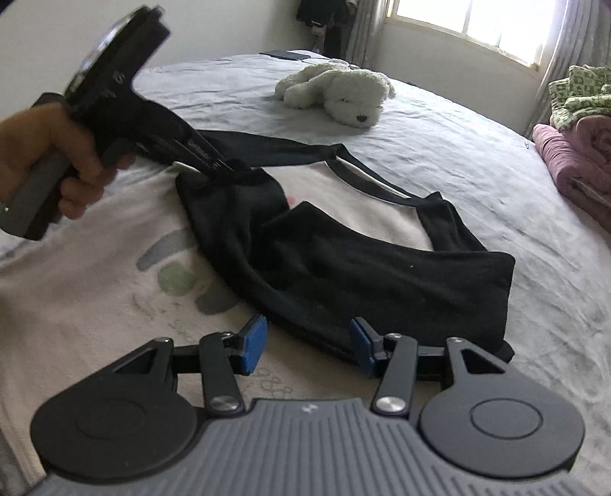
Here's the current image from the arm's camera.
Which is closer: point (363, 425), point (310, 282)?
point (363, 425)
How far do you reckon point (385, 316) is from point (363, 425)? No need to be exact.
137 millimetres
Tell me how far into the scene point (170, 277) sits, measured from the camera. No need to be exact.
199 millimetres
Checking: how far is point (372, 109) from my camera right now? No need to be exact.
500 millimetres
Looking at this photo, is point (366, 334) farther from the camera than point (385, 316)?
no
